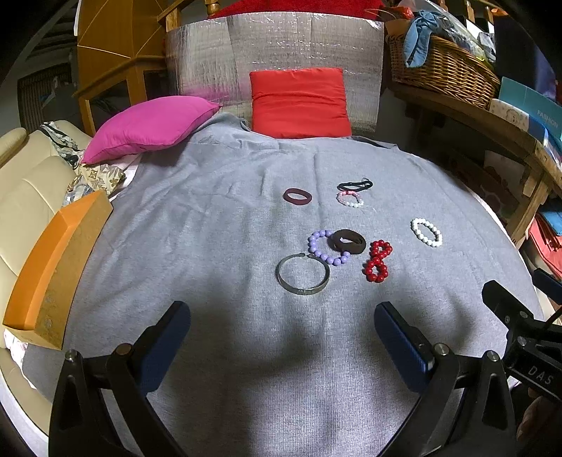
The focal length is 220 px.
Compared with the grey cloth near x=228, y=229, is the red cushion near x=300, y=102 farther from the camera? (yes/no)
yes
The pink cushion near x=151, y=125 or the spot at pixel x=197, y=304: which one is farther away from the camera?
pink cushion near x=151, y=125
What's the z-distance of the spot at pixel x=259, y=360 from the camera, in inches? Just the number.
7.3
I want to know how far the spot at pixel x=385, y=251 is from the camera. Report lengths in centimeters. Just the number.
26.4
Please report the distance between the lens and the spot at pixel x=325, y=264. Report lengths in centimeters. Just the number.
26.4
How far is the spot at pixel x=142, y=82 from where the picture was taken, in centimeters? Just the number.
58.5
